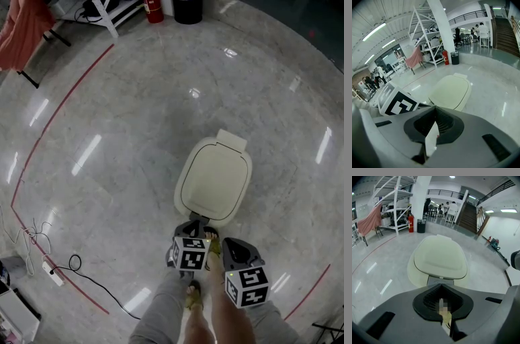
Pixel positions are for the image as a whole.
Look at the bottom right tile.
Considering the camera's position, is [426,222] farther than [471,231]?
No

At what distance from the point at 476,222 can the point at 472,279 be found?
3.92 metres

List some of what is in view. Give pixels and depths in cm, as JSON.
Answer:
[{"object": "grey pedal", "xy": [438, 280], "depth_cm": 11.2}]

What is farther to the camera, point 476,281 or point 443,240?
point 476,281

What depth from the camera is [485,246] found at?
91.9cm

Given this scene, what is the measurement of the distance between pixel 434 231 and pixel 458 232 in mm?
634

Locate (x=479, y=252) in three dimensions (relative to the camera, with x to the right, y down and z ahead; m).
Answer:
(1.205, -0.206, 1.068)

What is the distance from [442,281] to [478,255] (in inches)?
57.84

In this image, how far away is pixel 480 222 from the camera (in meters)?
1.90

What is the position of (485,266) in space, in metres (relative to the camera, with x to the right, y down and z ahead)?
(1.102, 0.141, 0.805)

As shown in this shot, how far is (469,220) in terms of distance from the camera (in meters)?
2.21

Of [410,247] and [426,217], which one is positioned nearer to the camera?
[410,247]

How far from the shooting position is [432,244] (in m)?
0.18

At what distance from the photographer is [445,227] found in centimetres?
104.9

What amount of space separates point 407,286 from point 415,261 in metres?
0.42

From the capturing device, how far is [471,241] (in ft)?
3.30

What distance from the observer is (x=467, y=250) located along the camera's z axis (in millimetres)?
1059

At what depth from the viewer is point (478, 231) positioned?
1935 millimetres
